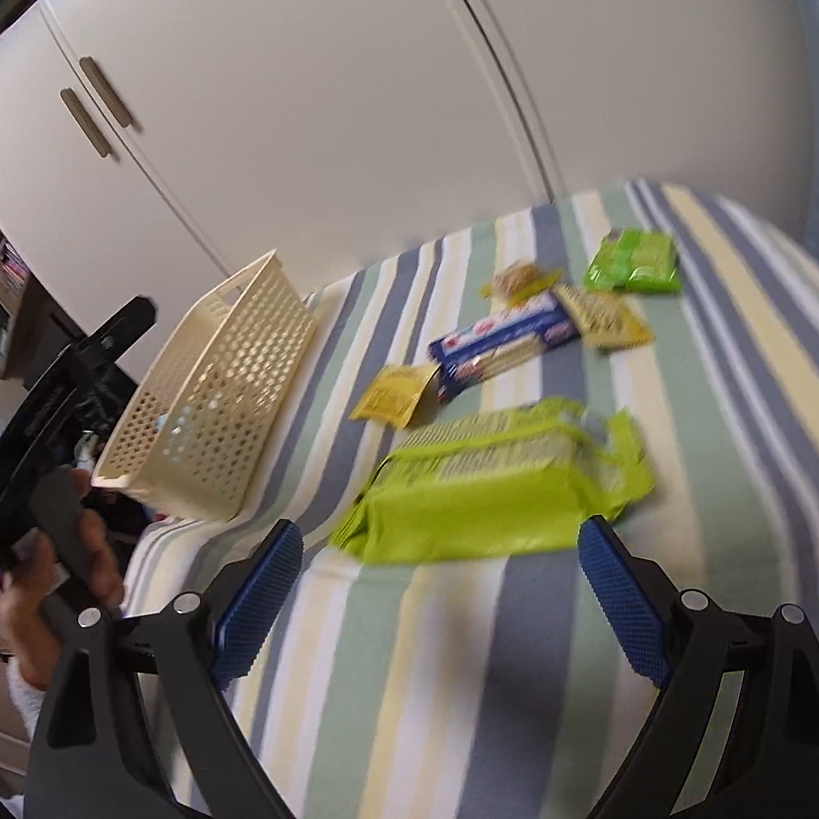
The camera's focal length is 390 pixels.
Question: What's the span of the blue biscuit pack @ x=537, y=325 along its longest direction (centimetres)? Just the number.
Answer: 9.7

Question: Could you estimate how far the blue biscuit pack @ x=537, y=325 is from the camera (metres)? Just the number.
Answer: 0.254

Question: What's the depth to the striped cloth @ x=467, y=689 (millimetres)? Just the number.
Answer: 119

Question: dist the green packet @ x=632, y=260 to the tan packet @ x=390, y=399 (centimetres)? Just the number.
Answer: 20.8

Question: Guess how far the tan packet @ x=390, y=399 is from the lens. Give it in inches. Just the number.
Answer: 10.9

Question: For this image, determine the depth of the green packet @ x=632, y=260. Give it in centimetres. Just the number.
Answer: 24.5

